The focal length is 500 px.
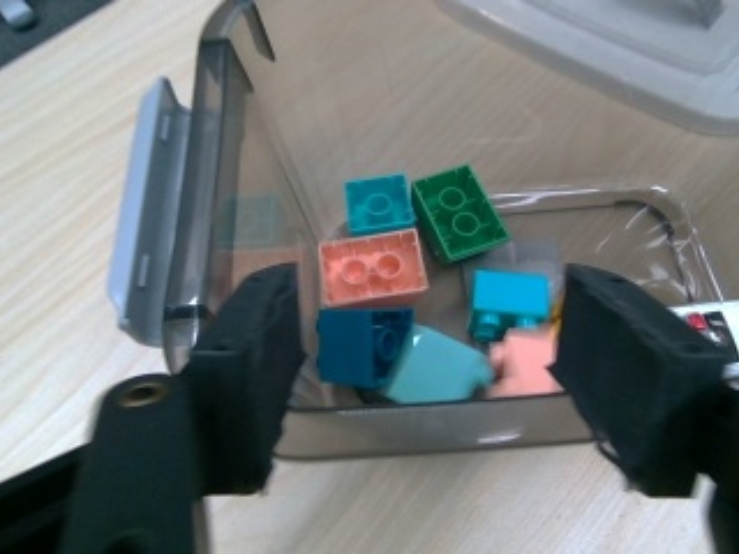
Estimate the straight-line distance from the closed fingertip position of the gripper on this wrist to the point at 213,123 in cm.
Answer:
8.8

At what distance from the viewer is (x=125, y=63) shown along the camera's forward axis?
354 millimetres

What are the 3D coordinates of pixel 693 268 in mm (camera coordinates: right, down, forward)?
(167, -4, 250)

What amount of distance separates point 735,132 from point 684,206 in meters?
0.064

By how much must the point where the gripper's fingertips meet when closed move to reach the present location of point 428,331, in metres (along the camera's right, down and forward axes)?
(0.012, 0.016, 0.109)

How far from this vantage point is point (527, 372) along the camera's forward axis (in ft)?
0.668

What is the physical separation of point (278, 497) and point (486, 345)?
11.6cm

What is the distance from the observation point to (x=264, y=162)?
0.184 meters

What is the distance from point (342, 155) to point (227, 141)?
0.513 ft

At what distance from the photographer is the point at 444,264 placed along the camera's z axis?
26.0cm

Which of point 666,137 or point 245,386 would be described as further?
point 666,137

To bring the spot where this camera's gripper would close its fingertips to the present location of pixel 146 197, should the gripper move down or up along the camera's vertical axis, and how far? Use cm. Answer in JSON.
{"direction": "up", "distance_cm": 3.1}

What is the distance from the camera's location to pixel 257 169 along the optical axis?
0.176 meters

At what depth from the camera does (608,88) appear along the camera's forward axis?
0.999 feet

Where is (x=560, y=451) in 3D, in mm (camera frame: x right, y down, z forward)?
(85, 78, 219)

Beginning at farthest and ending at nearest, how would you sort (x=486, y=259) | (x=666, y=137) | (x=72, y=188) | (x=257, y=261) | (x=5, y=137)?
(x=5, y=137) > (x=72, y=188) > (x=666, y=137) > (x=486, y=259) > (x=257, y=261)

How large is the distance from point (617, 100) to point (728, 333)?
0.566 ft

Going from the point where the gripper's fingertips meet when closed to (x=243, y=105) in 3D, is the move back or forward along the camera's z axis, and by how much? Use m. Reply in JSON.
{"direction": "forward", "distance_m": 0.055}

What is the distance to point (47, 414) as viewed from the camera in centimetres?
24.7

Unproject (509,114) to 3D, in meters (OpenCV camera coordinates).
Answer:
(0.086, -0.100, 0.306)

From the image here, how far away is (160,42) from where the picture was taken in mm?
361

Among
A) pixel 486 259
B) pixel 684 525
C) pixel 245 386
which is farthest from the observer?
pixel 486 259

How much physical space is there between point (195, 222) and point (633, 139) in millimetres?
264

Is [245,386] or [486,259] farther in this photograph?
[486,259]

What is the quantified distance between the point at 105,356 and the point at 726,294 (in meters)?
0.315

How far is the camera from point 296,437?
3.47 inches

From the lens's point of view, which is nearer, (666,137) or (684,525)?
(684,525)
